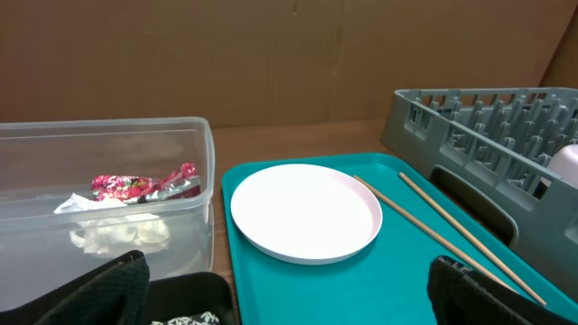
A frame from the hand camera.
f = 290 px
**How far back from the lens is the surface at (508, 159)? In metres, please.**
~0.357 m.

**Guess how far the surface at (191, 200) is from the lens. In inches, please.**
~9.0 in.

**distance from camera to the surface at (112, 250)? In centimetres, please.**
~23.1 cm.

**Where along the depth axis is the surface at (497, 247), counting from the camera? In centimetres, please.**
~33.7 cm.

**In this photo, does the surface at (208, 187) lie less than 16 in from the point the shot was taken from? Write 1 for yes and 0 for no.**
1

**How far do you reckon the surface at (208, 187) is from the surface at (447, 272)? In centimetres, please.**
~19.4 cm.

